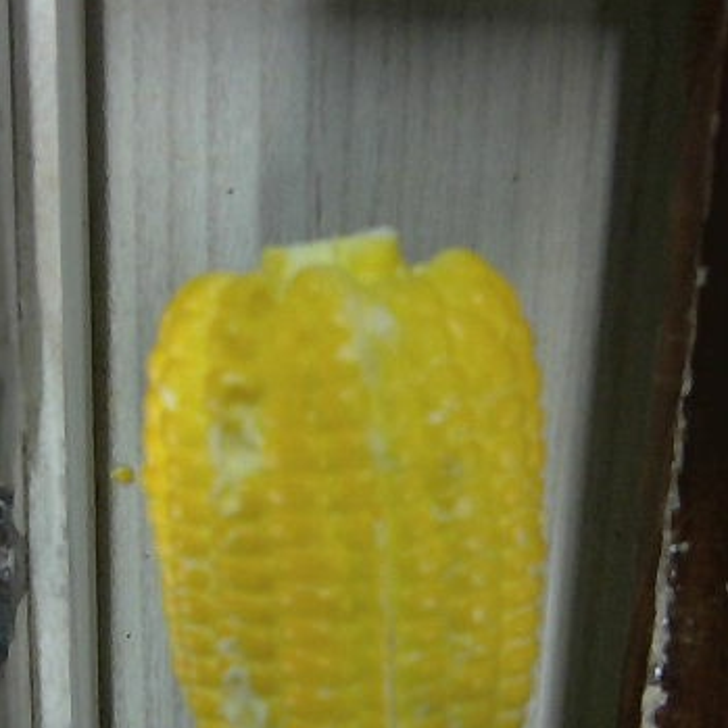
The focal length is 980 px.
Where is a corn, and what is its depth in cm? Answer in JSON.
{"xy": [343, 437], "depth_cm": 11.0}
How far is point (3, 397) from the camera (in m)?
0.190
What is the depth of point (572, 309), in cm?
23.0
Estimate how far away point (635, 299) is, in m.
0.215
